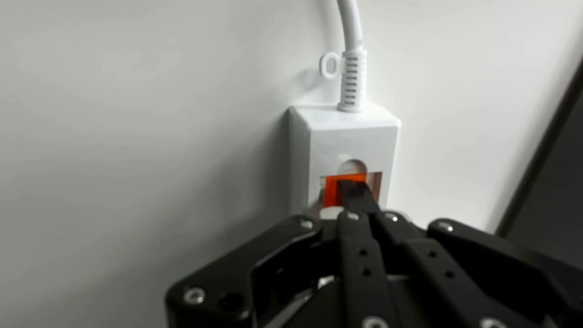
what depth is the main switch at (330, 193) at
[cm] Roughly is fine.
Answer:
17
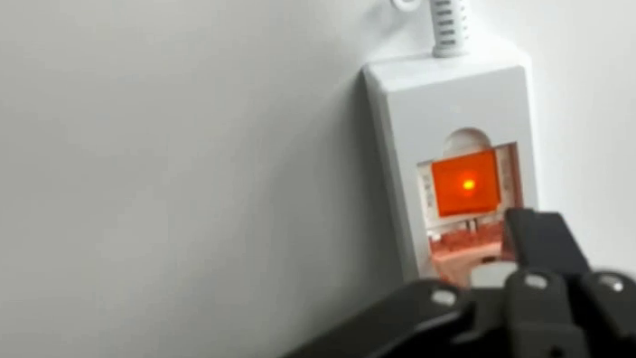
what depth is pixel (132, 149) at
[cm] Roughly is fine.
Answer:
24
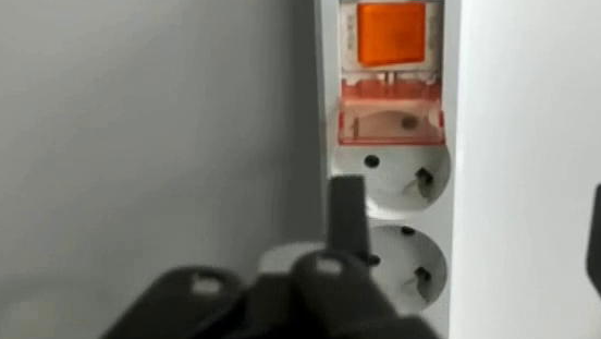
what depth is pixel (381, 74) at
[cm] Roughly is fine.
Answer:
26
